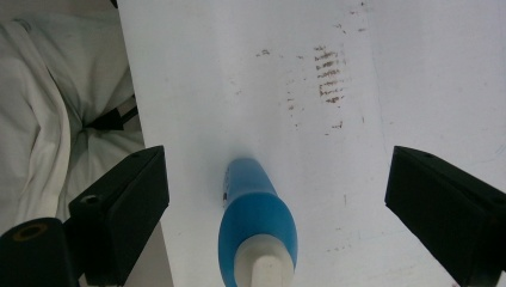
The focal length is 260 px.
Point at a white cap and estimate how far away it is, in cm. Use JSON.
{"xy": [264, 263], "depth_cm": 12.9}
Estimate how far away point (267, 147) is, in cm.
32.8
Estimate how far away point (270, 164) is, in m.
0.330
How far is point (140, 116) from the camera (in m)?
0.313
